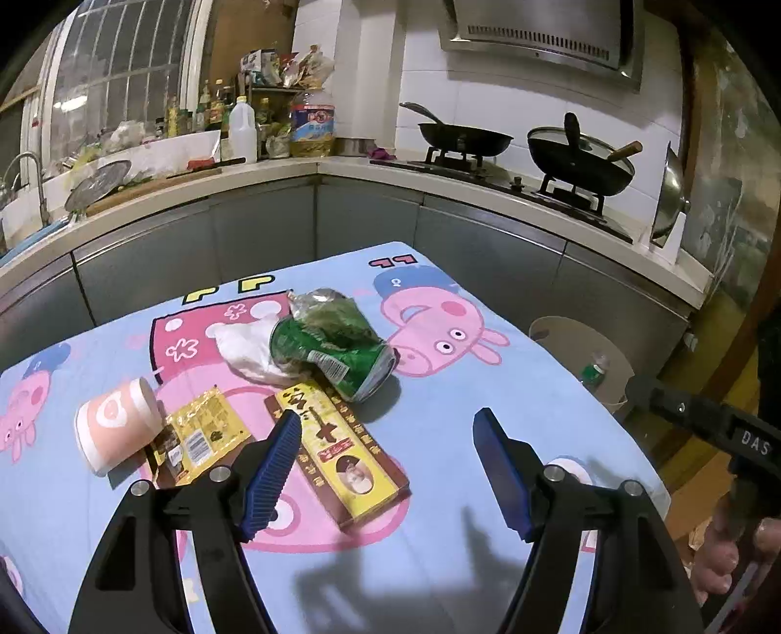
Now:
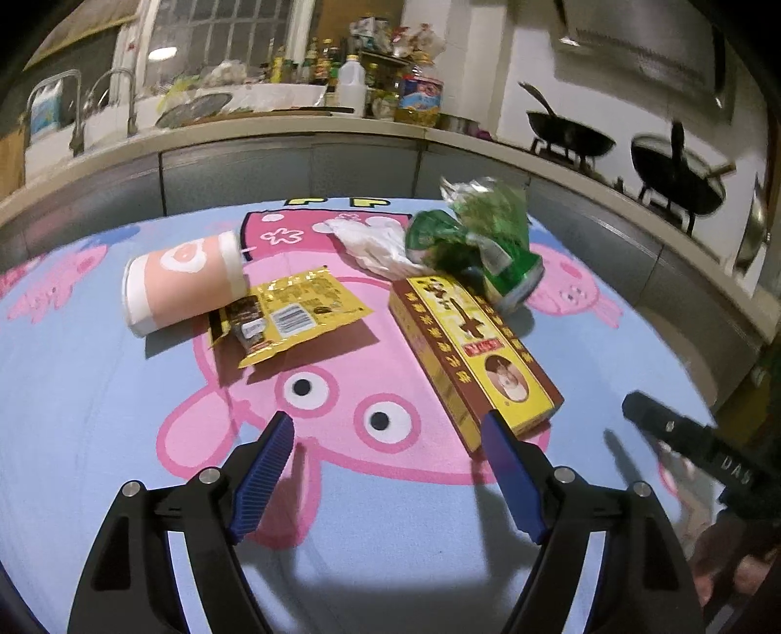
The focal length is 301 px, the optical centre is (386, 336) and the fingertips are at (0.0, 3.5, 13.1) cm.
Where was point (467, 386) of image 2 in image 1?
[321, 489]
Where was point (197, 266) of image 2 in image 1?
[122, 421]
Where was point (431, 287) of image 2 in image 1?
[294, 398]
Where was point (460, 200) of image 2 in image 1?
[304, 312]
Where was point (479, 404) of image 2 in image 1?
[331, 502]
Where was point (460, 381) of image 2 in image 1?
[316, 485]
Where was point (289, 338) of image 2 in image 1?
[198, 467]
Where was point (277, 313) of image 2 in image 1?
[188, 440]
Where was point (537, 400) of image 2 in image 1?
[381, 488]
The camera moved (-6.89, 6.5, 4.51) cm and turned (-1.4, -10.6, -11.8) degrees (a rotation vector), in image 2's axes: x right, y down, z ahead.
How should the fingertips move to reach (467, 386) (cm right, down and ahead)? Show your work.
In image 1: (321, 489)
Lens distortion: too large to triangulate
Depth ≈ 14.2 cm
Right of the camera ≈ 4.0 cm
Down from the camera ≈ 2.5 cm
From the fingertips = (right, down, depth) - fingertips = (4.0, 2.5, 14.2) - (0.0, 3.5, 13.1) = (4.0, -1.0, 1.1) cm
If I closed now, would that point be between the fingertips? maybe
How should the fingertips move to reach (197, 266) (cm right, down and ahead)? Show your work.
In image 1: (122, 421)
Lens distortion: too large to triangulate
Depth ≈ 15.5 cm
Right of the camera ≈ -11.6 cm
Down from the camera ≈ -4.3 cm
From the fingertips = (right, down, depth) - fingertips = (-11.6, -4.3, 15.5) - (0.0, 3.5, 13.1) = (-11.6, -7.8, 2.4) cm
If I closed now, would that point be between the fingertips? no
